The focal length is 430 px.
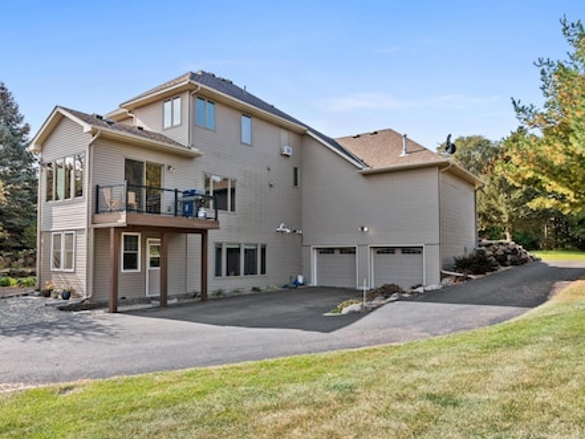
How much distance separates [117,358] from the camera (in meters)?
7.34

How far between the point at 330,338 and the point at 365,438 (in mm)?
5298

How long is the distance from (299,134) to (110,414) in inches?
777

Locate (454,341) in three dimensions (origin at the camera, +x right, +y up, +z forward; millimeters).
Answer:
(2815, -2157, 7876)

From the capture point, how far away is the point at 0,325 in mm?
10391

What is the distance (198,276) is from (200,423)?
43.9 ft

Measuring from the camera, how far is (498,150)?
51.3m

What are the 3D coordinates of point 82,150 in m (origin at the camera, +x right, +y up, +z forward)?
(-7.43, 2.44, 14.76)

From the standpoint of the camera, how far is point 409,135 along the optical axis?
22.2 m

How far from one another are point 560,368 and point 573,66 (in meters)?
9.45

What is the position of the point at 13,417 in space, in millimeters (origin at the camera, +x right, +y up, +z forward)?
(-3007, -2131, 4331)

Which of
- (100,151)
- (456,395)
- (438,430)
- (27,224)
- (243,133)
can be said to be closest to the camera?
(438,430)

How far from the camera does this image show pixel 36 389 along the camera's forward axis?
5.51 meters

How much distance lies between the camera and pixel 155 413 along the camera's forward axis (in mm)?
4342

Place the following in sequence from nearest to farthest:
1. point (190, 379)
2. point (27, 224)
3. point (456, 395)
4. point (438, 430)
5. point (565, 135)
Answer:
1. point (438, 430)
2. point (456, 395)
3. point (190, 379)
4. point (565, 135)
5. point (27, 224)

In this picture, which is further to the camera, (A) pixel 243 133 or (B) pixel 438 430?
(A) pixel 243 133

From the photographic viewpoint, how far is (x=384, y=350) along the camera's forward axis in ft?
24.5

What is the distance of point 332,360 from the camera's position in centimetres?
677

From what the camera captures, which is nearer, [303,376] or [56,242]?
[303,376]

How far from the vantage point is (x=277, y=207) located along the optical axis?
21094 millimetres

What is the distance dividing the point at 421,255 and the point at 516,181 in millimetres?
7601

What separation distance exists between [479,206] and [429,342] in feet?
124
